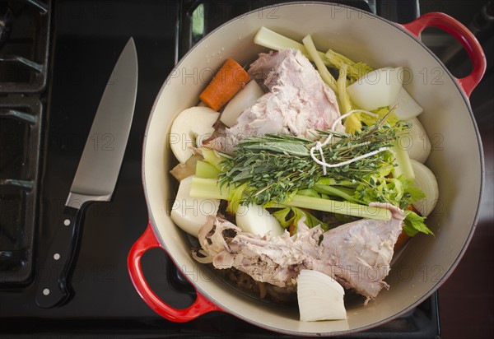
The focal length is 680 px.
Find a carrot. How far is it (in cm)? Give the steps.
Pixel: (225, 85)
Opposite edges: (207, 104), (240, 66)
Apparent size = sqrt((240 - 207)^2 + (104 - 66)^2) = 50 px
Actual size: about 6.1 cm
Distance = focal length * actual size / apparent size = 680 * 6.1 / 50 = 83.0 cm
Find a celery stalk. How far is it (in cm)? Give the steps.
Pixel: (294, 202)
Opposite edges: (192, 187), (389, 215)
Apparent size = sqrt((389 - 192)^2 + (215 - 187)^2) = 199 px
Actual size: about 22.0 cm
Distance = focal length * actual size / apparent size = 680 * 22.0 / 199 = 75.2 cm
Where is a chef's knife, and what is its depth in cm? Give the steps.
Pixel: (93, 176)
Opposite edges: (44, 307), (132, 40)
Apparent size = sqrt((132 - 44)^2 + (307 - 40)^2) = 281 px
Actual size: about 33.1 cm
Distance = focal length * actual size / apparent size = 680 * 33.1 / 281 = 80.1 cm
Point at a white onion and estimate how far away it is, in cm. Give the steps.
Pixel: (192, 209)
Opposite edges: (184, 178), (196, 237)
Apparent size = sqrt((196 - 184)^2 + (237 - 178)^2) = 60 px
Actual size: about 6.7 cm
Distance = focal length * actual size / apparent size = 680 * 6.7 / 60 = 75.9 cm
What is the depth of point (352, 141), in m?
0.734
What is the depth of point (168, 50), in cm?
83.6
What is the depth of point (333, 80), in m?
0.813
